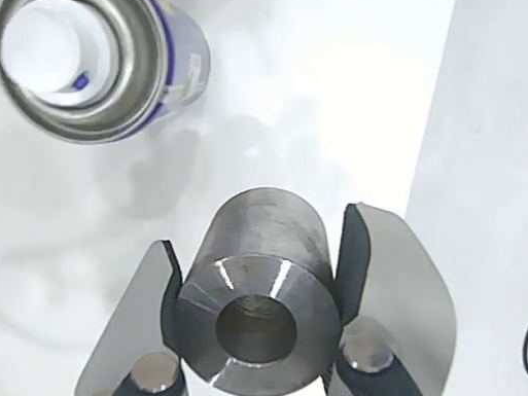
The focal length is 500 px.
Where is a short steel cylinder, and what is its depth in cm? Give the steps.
Location: (259, 307)
Opposite edges: (177, 306), (332, 282)
Size in pixels = √((332 − 177)² + (306 − 282)²) = 157 px
Real size ≈ 3.3 cm
Depth = focal length × real size ÷ size in pixels = 500 × 3.3 ÷ 157 = 10.5 cm
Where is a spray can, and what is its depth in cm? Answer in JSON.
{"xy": [98, 48], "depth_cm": 11.0}
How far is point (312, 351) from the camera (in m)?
0.106
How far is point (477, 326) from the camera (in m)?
0.820
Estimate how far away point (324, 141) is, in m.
0.219
